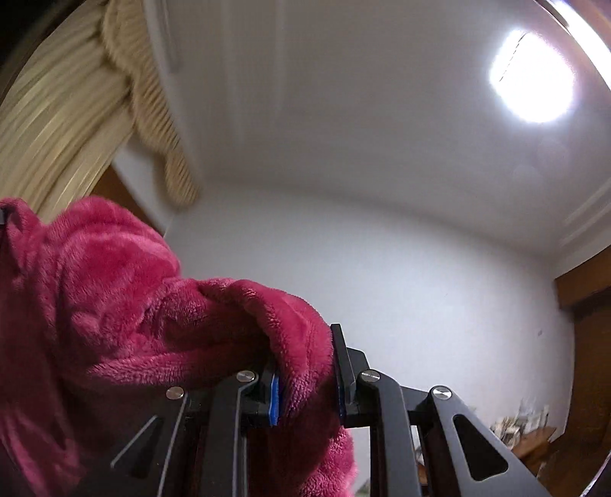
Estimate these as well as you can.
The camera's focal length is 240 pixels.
what is distance of the point at (354, 357) to the camera
=> 0.09 m
camera to the point at (364, 378) distance pls
=> 0.07 m
Please tell me the depth of the point at (387, 210) as seen from the camera.
=> 2.20 m
